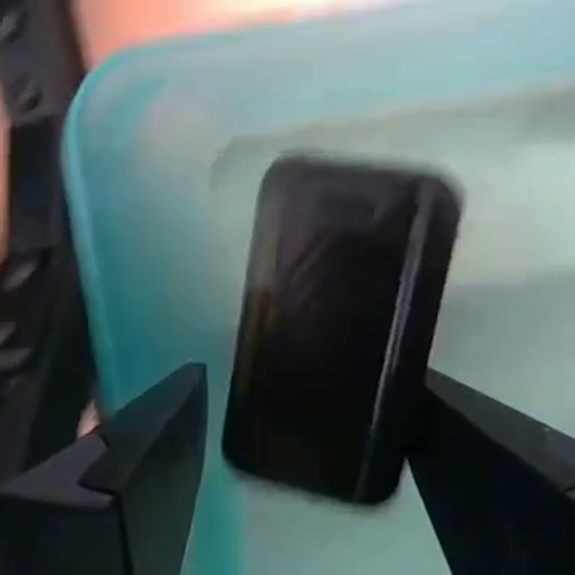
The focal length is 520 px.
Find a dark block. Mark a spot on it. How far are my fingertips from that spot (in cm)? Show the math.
Where the fingertips would meet: at (298, 382), depth ~ 11.0 cm
Dark block: at (337, 326), depth ~ 8.4 cm
Forward = object depth - fingertip depth = 8.4 - 11.0 = -2.6 cm
Right of the fingertips ~ 0.4 cm
Down from the fingertips ~ -1.4 cm
Straight-line distance = sqrt(forward**2 + right**2 + down**2) = sqrt((-2.6)**2 + 0.4**2 + (-1.4)**2) = 3.0 cm
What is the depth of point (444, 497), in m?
0.081
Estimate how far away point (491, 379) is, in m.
0.164
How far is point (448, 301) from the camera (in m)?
0.163
